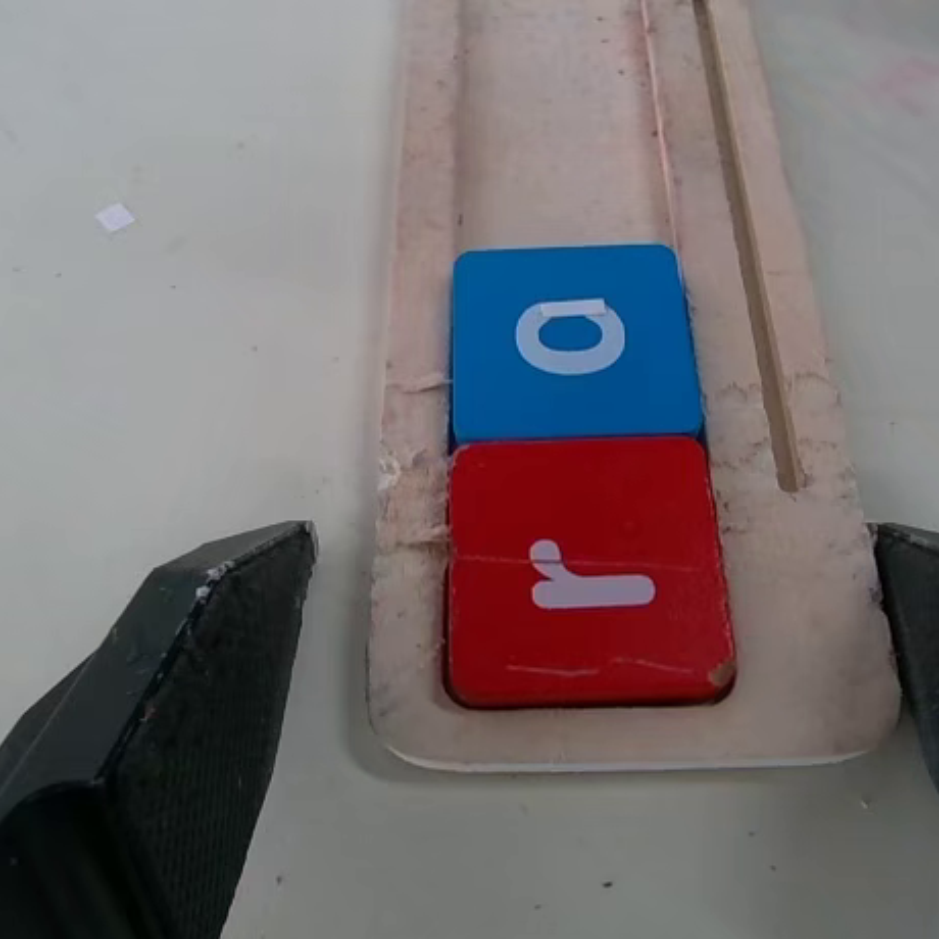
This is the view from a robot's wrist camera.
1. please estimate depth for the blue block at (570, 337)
10.6 centimeters
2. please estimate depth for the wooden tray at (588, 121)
13.5 centimeters
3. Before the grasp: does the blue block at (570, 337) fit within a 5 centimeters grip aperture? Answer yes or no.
yes
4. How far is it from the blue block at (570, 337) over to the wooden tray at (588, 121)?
5.1 centimeters
